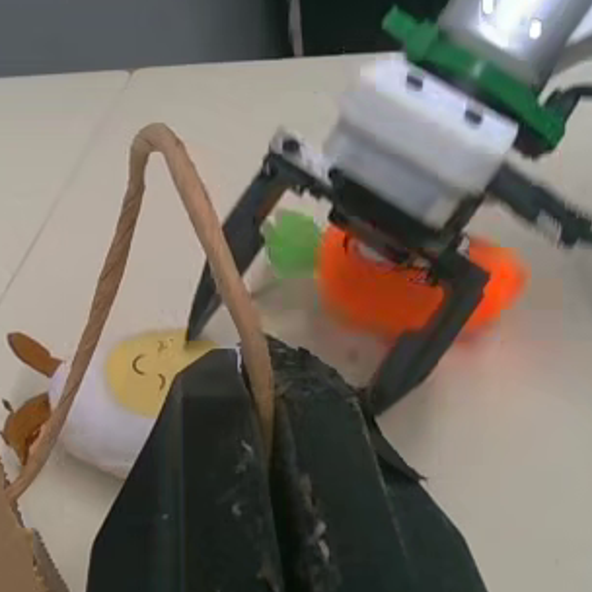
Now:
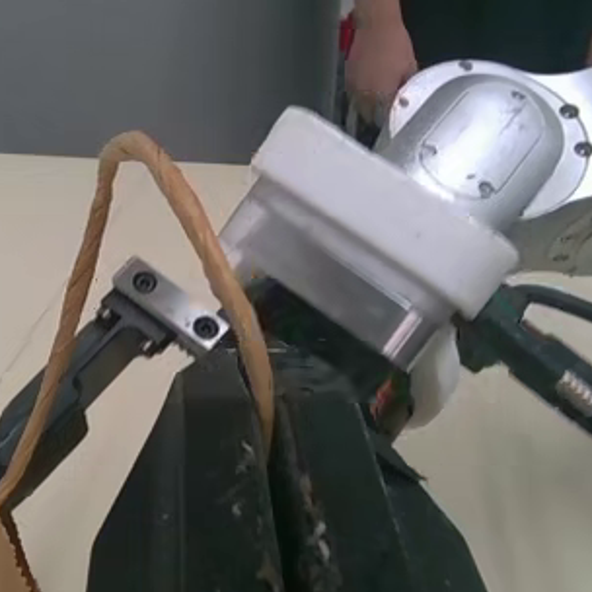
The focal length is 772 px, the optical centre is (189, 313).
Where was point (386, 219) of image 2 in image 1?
moved
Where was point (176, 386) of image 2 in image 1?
on the gripper
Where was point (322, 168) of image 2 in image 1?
moved
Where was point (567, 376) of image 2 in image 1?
moved
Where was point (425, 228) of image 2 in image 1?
moved
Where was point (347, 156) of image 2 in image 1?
moved
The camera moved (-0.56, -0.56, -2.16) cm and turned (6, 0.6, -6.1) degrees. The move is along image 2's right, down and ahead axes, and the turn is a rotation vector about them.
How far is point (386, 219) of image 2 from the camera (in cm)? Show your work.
In image 1: it moved, so can't triangulate
Depth by eye ≈ 14.7 cm
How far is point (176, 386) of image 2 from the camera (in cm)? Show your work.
In image 1: it moves with the camera, so can't triangulate
Depth by eye ≈ 7.7 cm
